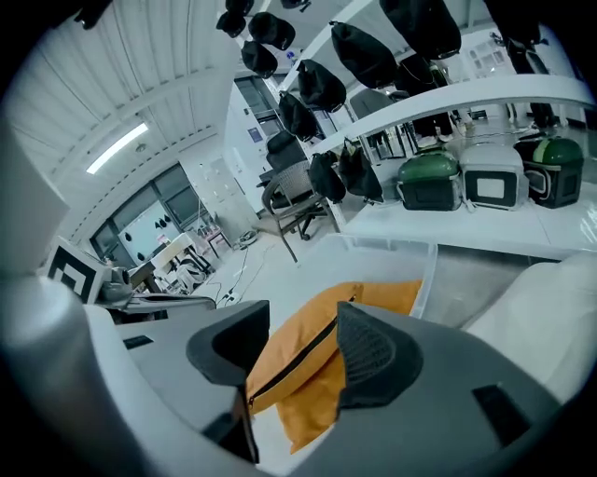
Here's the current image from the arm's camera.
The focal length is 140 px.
The camera is separated from the spot at pixel (214, 194) by 2.95 m.
From where the picture was taken, the spot at pixel (422, 194) is about 0.53 m away.
Between the spot at pixel (267, 272) and the spot at pixel (351, 243), the one that comes first in depth is the spot at pixel (351, 243).
